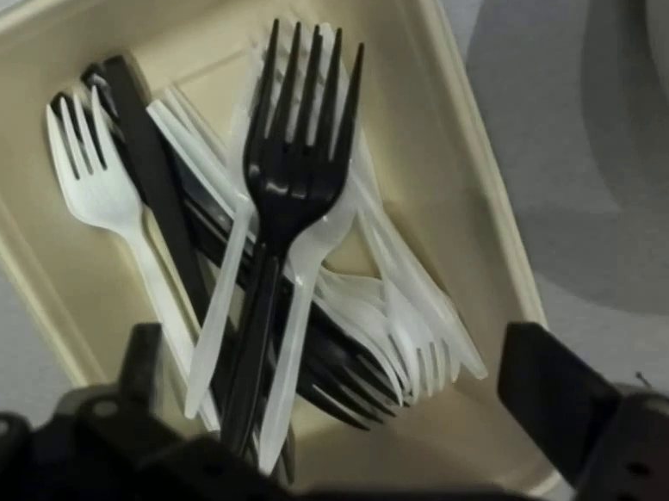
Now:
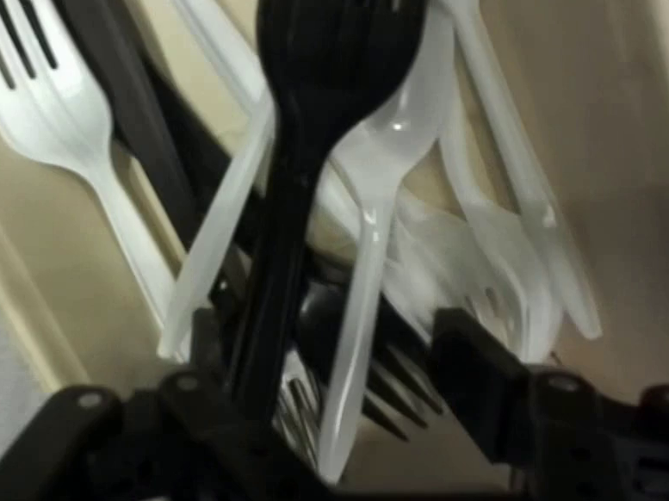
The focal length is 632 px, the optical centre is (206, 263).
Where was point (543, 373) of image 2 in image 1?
on the gripper
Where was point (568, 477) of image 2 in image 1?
on the gripper
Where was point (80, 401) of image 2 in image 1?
on the gripper
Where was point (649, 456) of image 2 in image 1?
on the gripper
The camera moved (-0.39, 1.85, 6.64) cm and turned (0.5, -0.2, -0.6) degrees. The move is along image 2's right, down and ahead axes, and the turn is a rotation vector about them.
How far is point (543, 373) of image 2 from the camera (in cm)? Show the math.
In image 1: it moves with the camera, so can't triangulate
Depth by eye ≈ 12.5 cm
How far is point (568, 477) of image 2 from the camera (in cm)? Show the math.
In image 1: it moves with the camera, so can't triangulate
Depth by eye ≈ 8.9 cm
